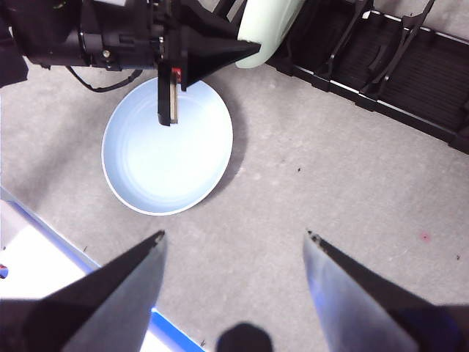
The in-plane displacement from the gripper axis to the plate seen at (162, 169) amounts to 11 cm left and 9 cm down.
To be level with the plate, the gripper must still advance 33 cm.
